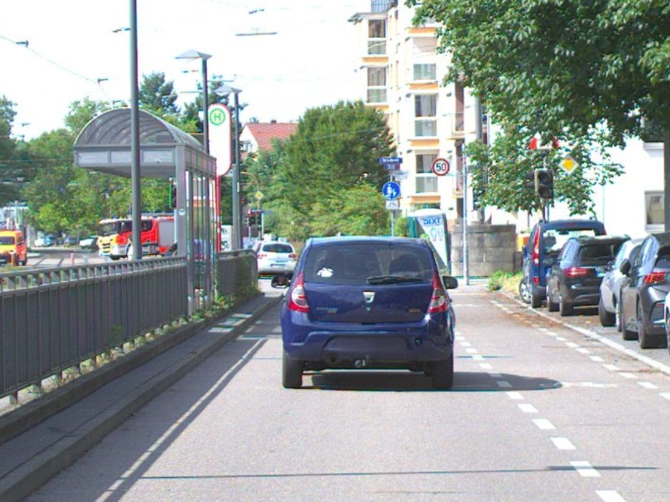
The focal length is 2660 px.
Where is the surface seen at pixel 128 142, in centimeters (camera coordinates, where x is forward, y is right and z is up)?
(3839, -298, 155)

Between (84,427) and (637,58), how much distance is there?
26651 mm

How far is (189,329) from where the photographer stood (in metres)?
33.3

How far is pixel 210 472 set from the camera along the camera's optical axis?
55.2 feet

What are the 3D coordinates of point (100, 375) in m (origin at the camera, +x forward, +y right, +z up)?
(22.59, -1.99, -1.05)

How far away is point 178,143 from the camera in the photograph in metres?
38.3

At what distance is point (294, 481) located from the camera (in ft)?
53.5

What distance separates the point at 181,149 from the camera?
38.4m

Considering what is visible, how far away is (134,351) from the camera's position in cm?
2617

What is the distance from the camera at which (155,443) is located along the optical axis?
61.9ft

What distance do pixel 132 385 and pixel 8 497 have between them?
9.88 metres

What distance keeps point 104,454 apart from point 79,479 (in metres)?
1.61

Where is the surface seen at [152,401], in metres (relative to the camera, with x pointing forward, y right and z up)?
(21.88, -1.50, -1.23)

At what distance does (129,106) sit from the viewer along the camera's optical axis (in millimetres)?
38313

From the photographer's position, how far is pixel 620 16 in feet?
146
